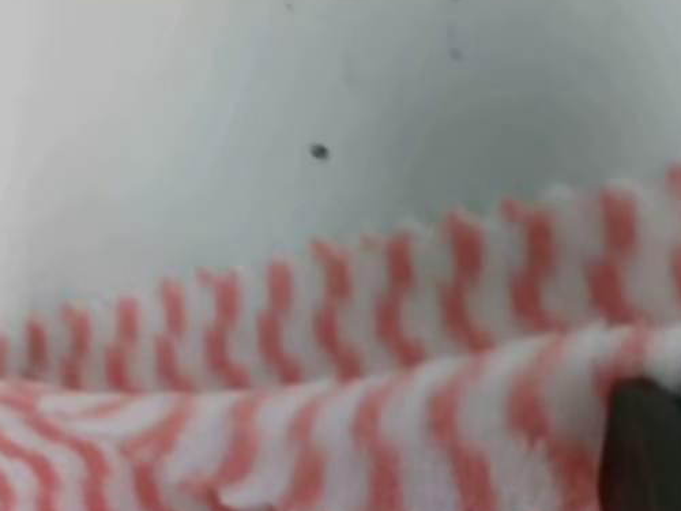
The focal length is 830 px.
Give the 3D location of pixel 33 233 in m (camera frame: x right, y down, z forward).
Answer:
(-0.081, -0.006, 0.222)

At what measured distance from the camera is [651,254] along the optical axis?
0.468ft

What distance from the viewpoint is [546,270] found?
15.1cm

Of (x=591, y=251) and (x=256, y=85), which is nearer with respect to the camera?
(x=591, y=251)

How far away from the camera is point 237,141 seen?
0.196 m

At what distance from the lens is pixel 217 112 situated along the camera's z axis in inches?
7.87

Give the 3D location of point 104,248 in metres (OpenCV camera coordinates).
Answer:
(-0.060, -0.002, 0.210)

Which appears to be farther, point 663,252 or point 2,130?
point 2,130

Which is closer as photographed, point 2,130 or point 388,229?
point 388,229

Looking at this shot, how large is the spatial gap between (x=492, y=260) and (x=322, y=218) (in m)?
0.044

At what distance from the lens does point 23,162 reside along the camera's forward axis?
226 millimetres

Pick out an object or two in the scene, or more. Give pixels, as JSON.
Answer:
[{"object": "towel", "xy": [373, 421]}]

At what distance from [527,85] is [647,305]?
5.2 cm

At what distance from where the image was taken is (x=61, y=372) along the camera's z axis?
0.198 metres

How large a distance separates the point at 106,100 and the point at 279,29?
0.052m

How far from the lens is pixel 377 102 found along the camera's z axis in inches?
7.14

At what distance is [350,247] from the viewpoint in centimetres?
17.6

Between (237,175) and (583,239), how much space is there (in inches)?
3.29
